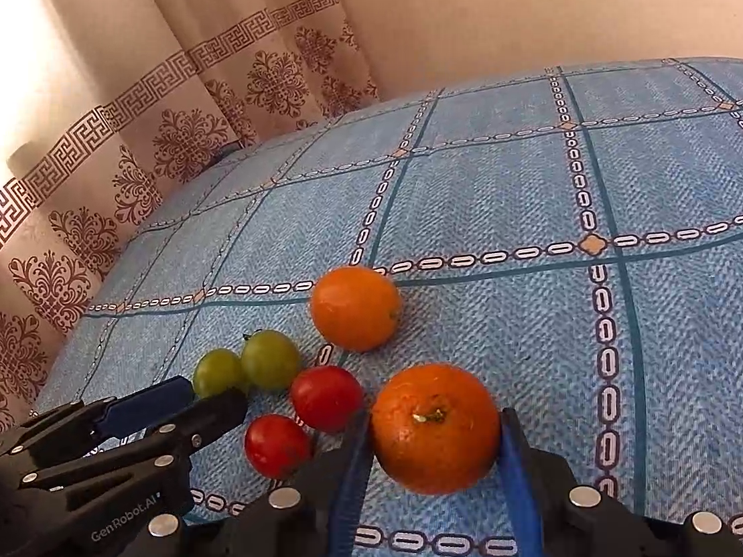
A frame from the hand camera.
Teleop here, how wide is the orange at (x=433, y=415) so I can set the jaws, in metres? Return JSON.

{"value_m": 0.035}

